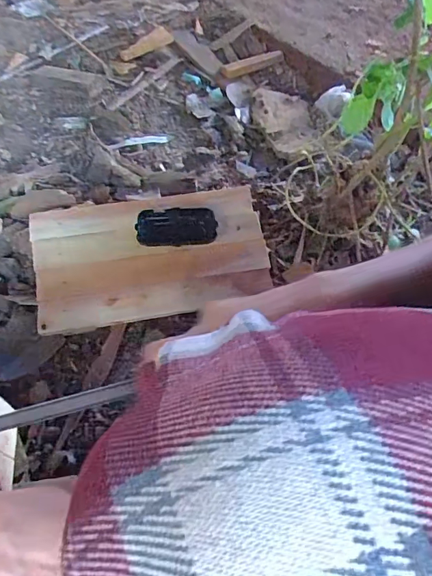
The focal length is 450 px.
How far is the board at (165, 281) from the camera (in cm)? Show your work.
Edge pixels: (35, 275), (267, 247)
Actual size ≈ 33.1 cm
Size in pixels = √((267 - 35)² + (275 - 247)²) = 234 px
Depth = focal length × actual size / size in pixels = 450 × 33.1 / 234 = 63.7 cm
